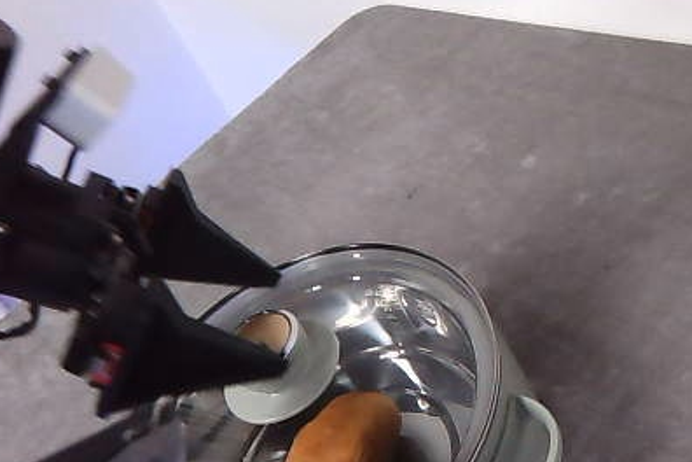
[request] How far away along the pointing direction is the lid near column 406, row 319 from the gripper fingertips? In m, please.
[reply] 0.371 m or so.
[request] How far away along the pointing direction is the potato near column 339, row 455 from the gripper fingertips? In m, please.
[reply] 0.286 m or so.
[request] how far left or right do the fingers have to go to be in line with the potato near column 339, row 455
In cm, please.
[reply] Roughly 7.2 cm left.
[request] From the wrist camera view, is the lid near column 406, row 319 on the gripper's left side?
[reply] yes
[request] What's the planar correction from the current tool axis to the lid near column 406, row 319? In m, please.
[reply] Move the gripper 0.037 m left and 0.153 m down.
